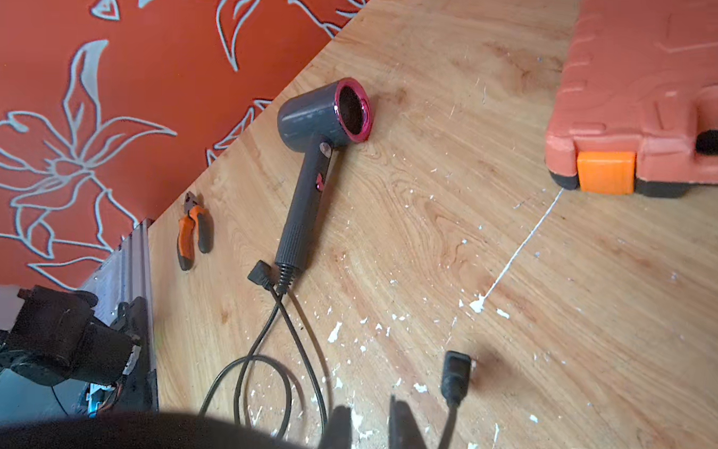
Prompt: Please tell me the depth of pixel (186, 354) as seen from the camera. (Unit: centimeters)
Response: 46.0

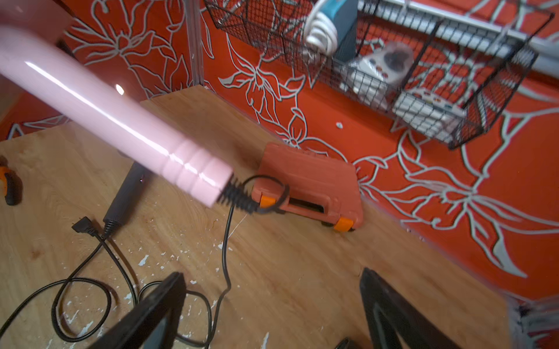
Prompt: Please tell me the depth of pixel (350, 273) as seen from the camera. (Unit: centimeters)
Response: 41.9

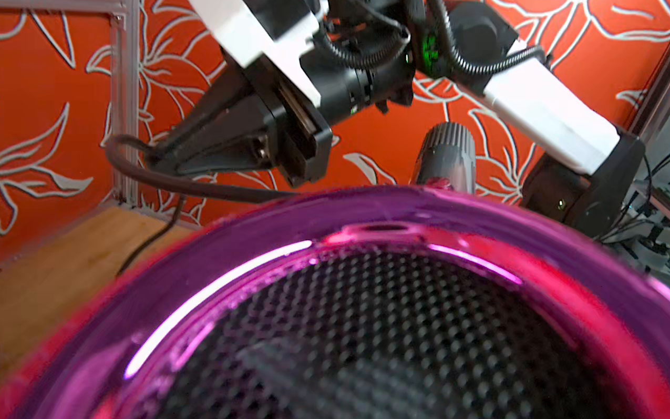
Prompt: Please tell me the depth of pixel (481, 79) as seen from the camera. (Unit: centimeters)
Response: 27.6

